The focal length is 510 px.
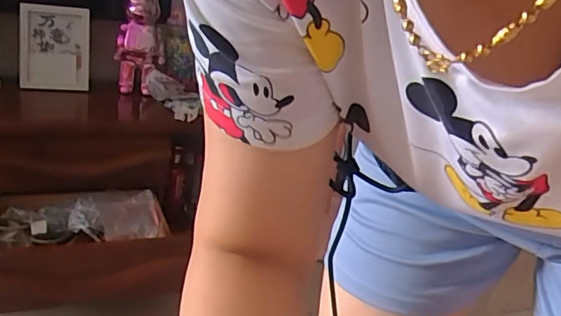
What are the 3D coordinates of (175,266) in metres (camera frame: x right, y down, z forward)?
(-0.246, 0.253, 1.184)

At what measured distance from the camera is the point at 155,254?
1.156m

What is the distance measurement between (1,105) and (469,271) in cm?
122.9

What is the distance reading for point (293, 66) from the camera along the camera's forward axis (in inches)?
10.73

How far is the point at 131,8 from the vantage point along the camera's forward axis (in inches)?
51.63

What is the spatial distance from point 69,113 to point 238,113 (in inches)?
47.43

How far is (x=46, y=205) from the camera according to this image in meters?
1.225

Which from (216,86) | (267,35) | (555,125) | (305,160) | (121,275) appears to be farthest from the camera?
(121,275)

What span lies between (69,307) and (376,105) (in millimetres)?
1028

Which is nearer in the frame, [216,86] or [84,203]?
[216,86]

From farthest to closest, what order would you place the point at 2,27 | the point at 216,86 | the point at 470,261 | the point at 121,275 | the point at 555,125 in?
the point at 2,27, the point at 121,275, the point at 470,261, the point at 216,86, the point at 555,125

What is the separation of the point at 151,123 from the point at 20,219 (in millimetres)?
437

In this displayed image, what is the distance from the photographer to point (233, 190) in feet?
1.076

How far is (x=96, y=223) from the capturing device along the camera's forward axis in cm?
113.1

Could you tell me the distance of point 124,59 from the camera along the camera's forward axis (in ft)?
4.507

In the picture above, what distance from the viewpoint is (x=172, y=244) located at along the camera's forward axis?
1203 mm

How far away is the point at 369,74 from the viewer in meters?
0.283

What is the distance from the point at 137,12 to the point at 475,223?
1099mm

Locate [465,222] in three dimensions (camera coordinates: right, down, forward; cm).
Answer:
(17.5, 6.1, 50.3)

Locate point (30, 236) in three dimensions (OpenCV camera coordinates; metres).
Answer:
(-0.565, 0.177, 1.118)

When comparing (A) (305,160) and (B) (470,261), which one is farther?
(B) (470,261)

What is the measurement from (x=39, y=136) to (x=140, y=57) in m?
0.345
